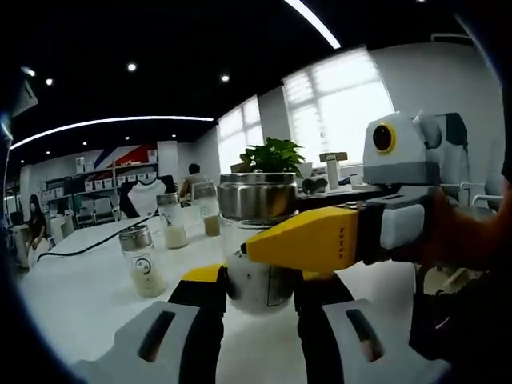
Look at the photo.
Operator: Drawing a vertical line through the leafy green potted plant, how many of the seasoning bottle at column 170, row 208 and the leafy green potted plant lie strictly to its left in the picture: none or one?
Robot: one
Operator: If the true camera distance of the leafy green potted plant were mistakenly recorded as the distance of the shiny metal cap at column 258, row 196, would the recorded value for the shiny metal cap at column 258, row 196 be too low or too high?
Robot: too high
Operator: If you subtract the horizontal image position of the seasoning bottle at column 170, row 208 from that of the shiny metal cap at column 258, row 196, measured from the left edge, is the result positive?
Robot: yes
